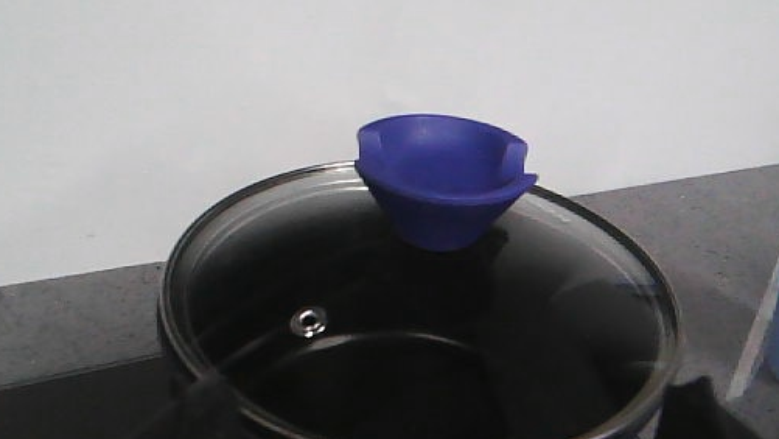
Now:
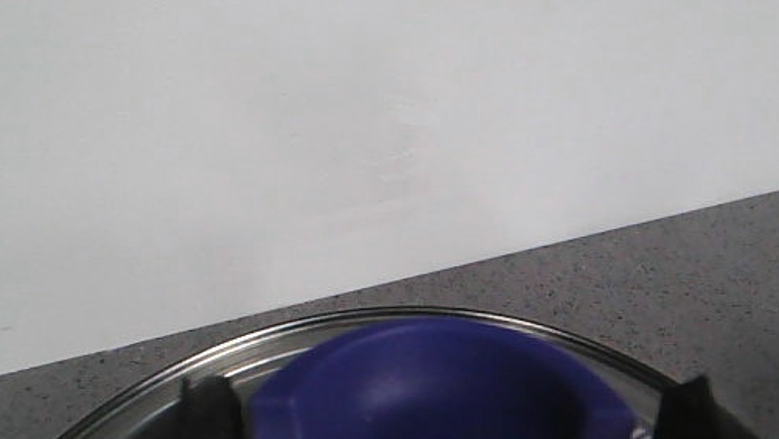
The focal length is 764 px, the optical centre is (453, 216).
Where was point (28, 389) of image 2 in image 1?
[105, 283]
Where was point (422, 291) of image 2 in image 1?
hidden
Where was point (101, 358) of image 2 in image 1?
[157, 266]
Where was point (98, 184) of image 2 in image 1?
[171, 127]
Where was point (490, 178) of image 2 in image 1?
hidden
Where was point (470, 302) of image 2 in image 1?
hidden
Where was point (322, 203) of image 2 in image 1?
[327, 157]
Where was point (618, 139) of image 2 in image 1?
[549, 126]
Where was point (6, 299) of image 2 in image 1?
[95, 212]
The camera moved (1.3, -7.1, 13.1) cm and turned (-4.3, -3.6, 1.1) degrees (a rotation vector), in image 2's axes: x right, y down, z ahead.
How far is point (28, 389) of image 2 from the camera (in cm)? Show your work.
Same point in image 1: (105, 283)
Lens distortion: small
With the camera's turn undone = (105, 283) rotated by (4.3, 3.6, -1.1) degrees = (163, 231)
Shift in y = 231 − 389 = -158 px
Pixels from centre = 231 − 216 = 15 px
Depth = (focal length × move down − pixels from centre × move ahead) ÷ shift = (764 × (-7.1) − 15 × 13.1) ÷ (-158) = (-5424.4 − 196.5) ÷ (-158) = -5620.9 ÷ (-158) = 35.6 cm
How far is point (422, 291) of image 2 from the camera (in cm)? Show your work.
Same point in image 1: hidden, so can't triangulate
Depth by eye ≈ 43.2 cm
